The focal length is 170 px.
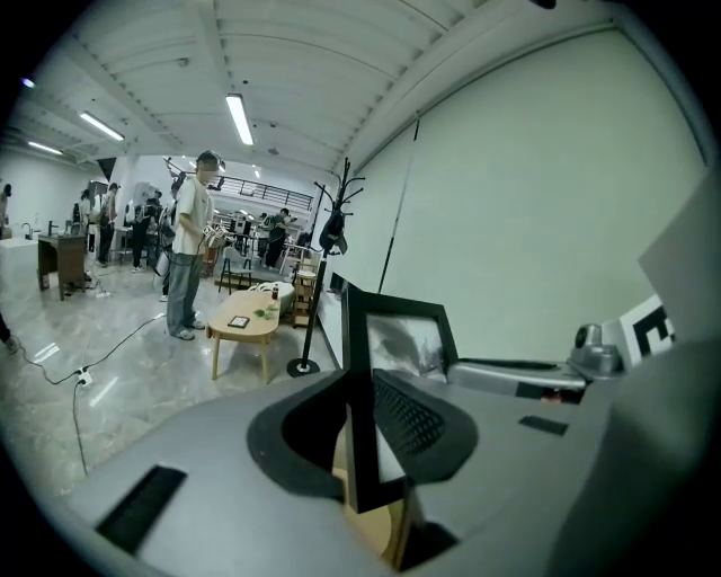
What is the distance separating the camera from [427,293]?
3.114 ft

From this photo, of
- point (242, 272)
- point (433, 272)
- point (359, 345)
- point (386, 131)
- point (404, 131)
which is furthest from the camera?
point (242, 272)

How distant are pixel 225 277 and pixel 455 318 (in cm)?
346.7

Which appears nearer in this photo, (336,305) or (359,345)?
(359,345)

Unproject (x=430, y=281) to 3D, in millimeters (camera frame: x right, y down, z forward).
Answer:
(405, -38, 941)

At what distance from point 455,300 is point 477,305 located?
119mm

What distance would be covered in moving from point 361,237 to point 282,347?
152.2 centimetres

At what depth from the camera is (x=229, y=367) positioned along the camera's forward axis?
1.095 metres

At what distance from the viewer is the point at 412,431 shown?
6.8 cm

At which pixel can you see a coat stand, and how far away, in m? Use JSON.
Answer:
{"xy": [328, 248], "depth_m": 1.211}

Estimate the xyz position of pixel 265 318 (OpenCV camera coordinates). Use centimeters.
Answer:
(-72.9, 23.5, 118.9)

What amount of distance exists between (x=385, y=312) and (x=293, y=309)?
234.0 centimetres

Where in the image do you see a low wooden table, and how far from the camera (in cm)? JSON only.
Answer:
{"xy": [248, 316], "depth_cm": 113.8}

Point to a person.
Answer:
(190, 243)

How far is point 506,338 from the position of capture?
1.719ft

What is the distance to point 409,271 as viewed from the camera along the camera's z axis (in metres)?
1.125

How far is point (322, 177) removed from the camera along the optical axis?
3.467m

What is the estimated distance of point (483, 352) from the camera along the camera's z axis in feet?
1.952

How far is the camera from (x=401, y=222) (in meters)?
1.280

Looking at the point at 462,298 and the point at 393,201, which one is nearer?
the point at 462,298
